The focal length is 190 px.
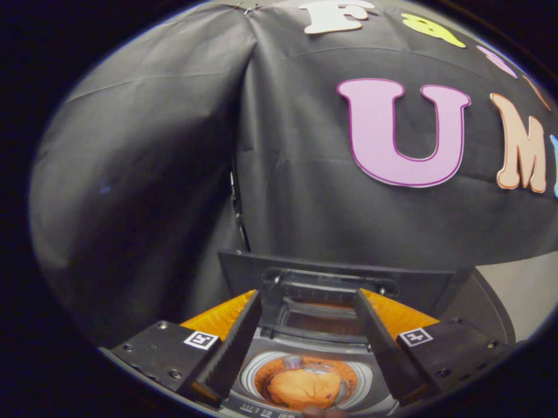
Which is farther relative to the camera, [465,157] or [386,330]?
[465,157]

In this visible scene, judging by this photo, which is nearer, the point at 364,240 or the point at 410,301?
the point at 410,301

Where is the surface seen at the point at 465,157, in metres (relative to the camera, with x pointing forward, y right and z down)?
(0.247, 0.395, -0.141)

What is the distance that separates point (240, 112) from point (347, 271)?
0.437 m

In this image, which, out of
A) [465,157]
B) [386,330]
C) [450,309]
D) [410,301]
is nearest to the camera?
[386,330]

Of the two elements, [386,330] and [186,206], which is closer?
[386,330]

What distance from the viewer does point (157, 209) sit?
289 millimetres

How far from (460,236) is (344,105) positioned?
45.2cm

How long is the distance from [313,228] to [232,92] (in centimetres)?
43.1

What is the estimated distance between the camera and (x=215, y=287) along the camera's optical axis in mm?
419

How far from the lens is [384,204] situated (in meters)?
0.373

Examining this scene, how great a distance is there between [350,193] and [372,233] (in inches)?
4.69

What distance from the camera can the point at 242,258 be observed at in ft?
0.822

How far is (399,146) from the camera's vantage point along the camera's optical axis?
0.325 metres

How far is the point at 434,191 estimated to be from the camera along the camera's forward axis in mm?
311

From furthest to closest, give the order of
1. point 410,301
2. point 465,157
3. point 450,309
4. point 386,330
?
point 450,309 → point 465,157 → point 410,301 → point 386,330

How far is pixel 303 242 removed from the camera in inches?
18.64

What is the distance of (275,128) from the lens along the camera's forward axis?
41.3 cm

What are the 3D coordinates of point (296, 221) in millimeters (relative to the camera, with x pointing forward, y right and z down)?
(467, 42, 35)

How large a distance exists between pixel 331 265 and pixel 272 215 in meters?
0.287

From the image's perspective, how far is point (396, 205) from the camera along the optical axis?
361mm

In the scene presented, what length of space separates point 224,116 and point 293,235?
36.9 cm

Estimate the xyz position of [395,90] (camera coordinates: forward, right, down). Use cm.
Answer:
(27.5, 23.2, -30.3)
